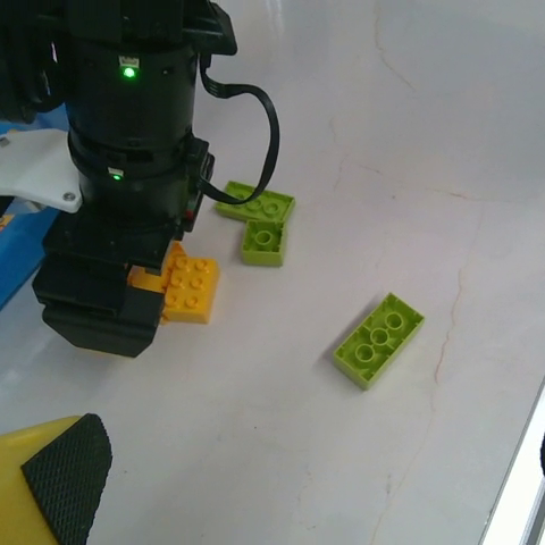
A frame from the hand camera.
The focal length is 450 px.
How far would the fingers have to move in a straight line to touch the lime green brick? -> 0.23 m
